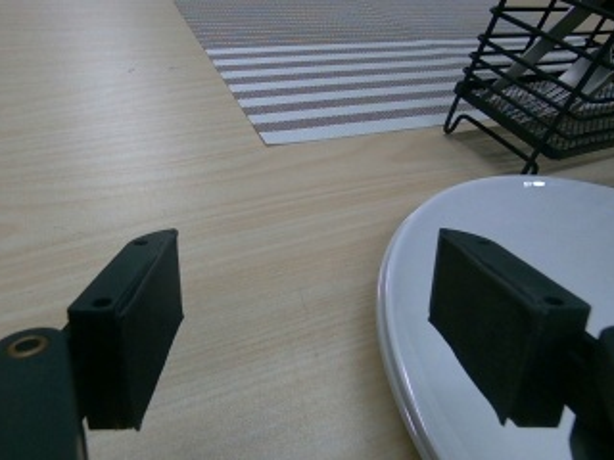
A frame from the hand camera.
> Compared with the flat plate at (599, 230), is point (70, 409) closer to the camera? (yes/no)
Yes
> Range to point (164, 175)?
Approximately 21.3 centimeters
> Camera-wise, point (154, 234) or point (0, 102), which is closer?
Point (154, 234)
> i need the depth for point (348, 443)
Approximately 13.1 centimeters
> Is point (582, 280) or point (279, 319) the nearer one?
Point (279, 319)
